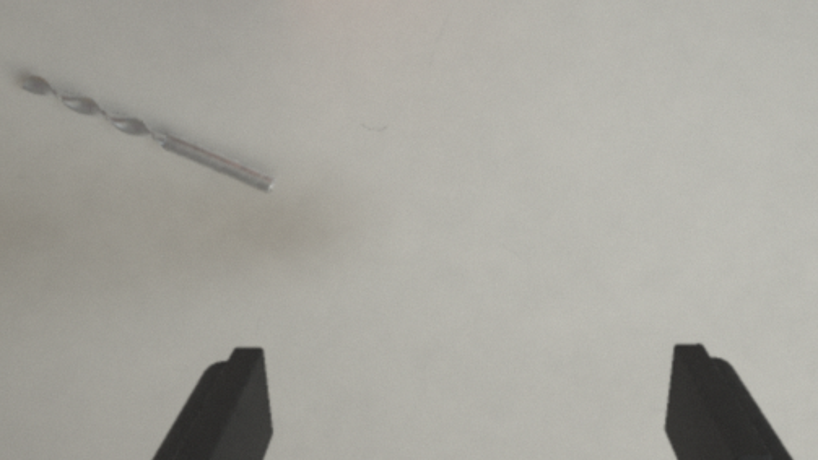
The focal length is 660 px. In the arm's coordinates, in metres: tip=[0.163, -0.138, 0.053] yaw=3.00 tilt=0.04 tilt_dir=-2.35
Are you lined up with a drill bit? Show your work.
Drill bit: at (160, 138)
Where the gripper would land: (458, 225)
Offset right in the image ≈ -0.077 m
Offset up in the image ≈ 0.026 m
Image right, in the arm's axes = (cos(yaw), sin(yaw)) = (cos(3.00), sin(3.00)) = (-0.990, 0.141)
Image up, in the arm's axes = (-sin(yaw), cos(yaw)) = (-0.141, -0.990)
Move = offset right × image right + offset up × image up = -0.077 × (-0.990, 0.141) + 0.026 × (-0.141, -0.990) = (0.073, -0.037) m
Target = tip + move = (0.163, -0.138) + (0.073, -0.037) = (0.236, -0.175) m
Distance to move = √(0.073² + (-0.037)²) = 0.082 m
Lined up (within 0.02 m)? 0.082 ≥ 0.02, so no
